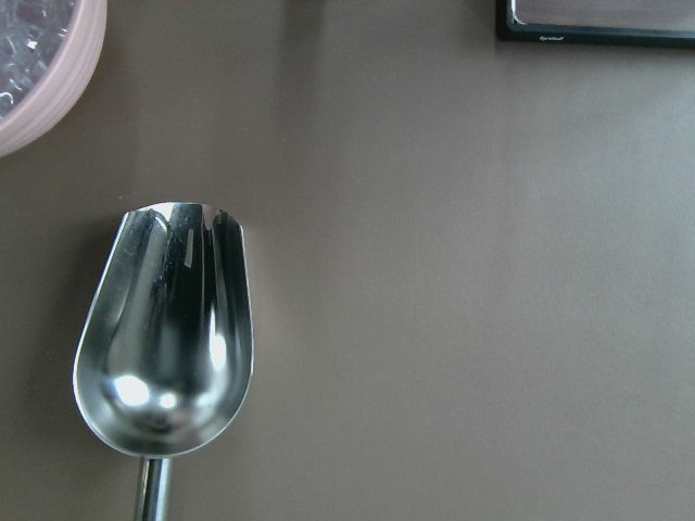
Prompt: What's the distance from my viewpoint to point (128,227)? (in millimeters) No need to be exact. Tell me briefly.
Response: About 294 millimetres from the camera.

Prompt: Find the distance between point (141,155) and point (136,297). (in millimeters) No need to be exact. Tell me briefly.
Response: roughly 91 millimetres

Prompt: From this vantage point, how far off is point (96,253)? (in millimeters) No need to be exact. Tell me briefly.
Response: Approximately 314 millimetres.

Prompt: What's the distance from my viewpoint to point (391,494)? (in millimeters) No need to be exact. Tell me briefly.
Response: I'd estimate 332 millimetres.

